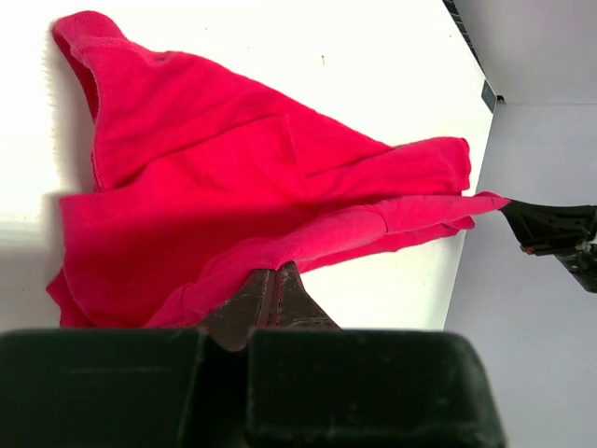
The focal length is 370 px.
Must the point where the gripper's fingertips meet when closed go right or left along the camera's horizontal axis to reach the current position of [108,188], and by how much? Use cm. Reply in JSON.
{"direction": "left", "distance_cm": 9.5}

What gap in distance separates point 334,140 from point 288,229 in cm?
10.0

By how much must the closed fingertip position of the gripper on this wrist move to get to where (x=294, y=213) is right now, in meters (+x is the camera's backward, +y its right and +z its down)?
(-0.175, 0.008, -0.029)

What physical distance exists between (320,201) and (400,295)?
30.6 cm

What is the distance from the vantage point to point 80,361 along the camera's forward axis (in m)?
0.03

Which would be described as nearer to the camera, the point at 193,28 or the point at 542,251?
the point at 193,28

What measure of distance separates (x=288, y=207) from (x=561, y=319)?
71.9cm

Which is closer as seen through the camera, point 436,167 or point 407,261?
point 436,167

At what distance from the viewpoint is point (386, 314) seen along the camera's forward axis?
55.2 centimetres

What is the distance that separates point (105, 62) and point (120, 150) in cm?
4.6

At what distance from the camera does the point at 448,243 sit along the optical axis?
708 millimetres

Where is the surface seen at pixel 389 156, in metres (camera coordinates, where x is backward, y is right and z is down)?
(-0.420, 0.112, -0.082)

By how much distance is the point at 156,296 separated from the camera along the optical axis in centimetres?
22.5

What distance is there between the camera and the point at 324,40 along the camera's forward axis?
1.065 ft

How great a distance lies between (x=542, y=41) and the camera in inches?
22.72

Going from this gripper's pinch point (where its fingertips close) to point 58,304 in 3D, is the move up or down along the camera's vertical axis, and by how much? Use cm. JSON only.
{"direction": "down", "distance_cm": 2.5}

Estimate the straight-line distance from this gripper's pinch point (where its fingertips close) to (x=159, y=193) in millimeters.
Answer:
110

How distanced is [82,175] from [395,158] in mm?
337

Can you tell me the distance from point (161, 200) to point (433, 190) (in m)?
0.43

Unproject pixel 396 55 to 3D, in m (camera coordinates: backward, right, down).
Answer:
(-0.424, 0.123, -0.201)

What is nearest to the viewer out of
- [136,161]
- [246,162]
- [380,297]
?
[136,161]

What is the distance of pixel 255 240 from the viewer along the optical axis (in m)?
0.26

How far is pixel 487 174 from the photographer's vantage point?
83.7 centimetres

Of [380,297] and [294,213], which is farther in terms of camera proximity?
[380,297]

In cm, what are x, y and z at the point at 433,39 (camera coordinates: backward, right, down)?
(-48.6, 19.0, -25.2)

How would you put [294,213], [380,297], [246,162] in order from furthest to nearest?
[380,297]
[294,213]
[246,162]

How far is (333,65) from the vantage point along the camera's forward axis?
0.34 metres
